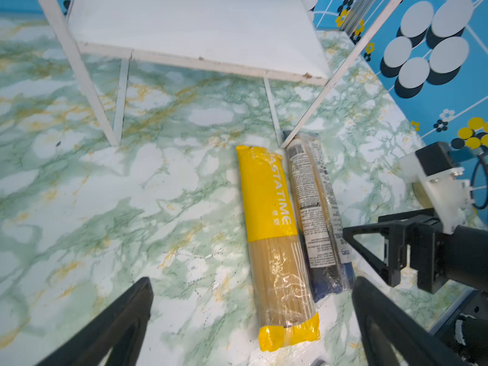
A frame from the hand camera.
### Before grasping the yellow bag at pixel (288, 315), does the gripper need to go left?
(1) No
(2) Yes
(1)

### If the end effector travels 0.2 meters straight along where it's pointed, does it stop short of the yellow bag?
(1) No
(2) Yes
(1)

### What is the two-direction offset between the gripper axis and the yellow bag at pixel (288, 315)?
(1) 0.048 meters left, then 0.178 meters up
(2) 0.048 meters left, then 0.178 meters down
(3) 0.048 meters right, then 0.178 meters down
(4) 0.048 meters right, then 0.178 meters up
(3)

